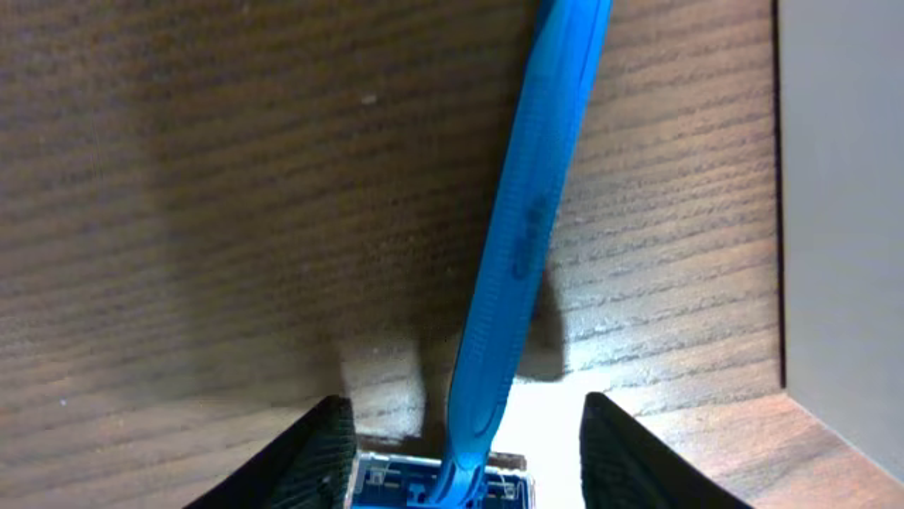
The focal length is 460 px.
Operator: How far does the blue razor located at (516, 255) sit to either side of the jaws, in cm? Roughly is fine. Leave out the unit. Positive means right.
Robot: +1
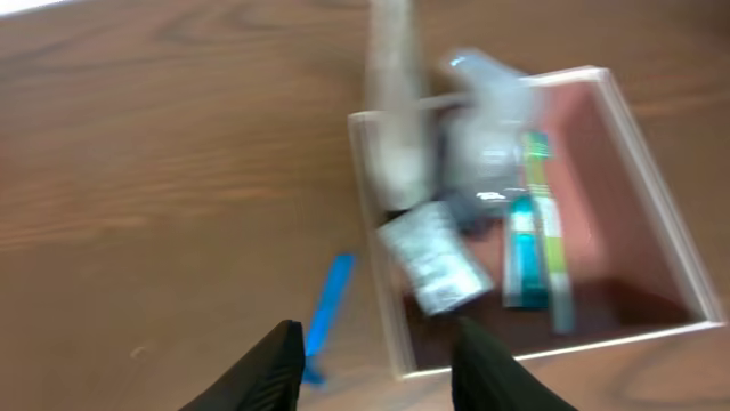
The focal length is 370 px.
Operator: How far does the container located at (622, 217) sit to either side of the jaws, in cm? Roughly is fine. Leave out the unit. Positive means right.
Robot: +20
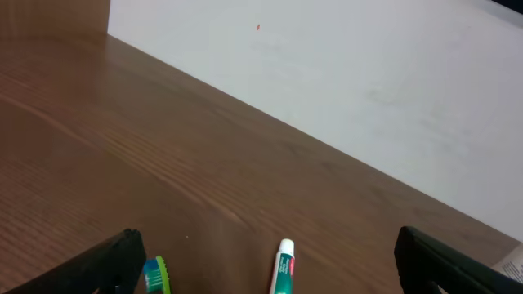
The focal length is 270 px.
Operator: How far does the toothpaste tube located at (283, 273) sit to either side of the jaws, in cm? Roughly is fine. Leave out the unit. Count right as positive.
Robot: +2
